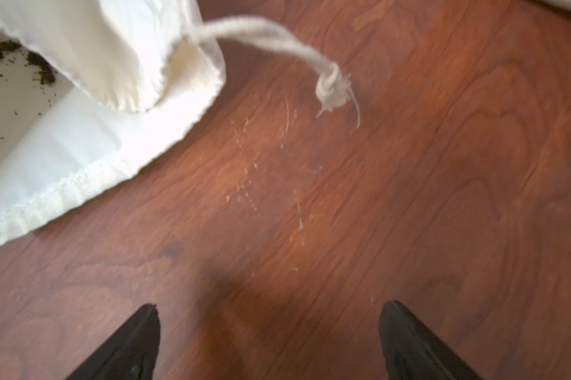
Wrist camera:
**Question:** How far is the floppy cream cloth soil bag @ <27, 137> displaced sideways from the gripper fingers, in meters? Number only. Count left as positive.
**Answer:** 0.120

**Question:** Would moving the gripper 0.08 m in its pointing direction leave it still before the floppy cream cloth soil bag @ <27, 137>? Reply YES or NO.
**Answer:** NO

